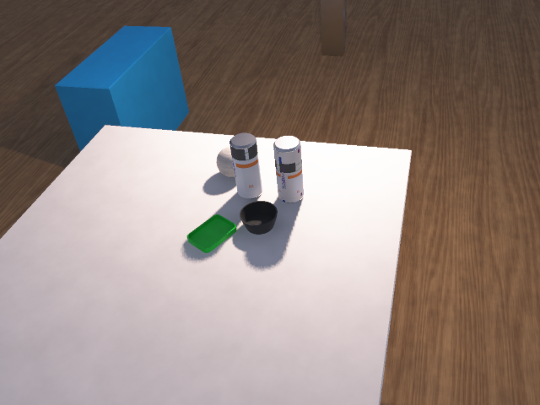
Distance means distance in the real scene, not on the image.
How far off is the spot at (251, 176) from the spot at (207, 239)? 15 centimeters
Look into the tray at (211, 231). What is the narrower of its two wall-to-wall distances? 6 centimeters
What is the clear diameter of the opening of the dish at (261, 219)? 7 centimeters
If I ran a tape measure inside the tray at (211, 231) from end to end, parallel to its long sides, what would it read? 8 centimeters
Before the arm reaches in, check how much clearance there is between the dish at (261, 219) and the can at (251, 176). 4 centimeters
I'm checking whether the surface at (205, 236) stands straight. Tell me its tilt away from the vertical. 90 degrees
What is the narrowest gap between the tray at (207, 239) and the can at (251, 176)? 7 centimeters
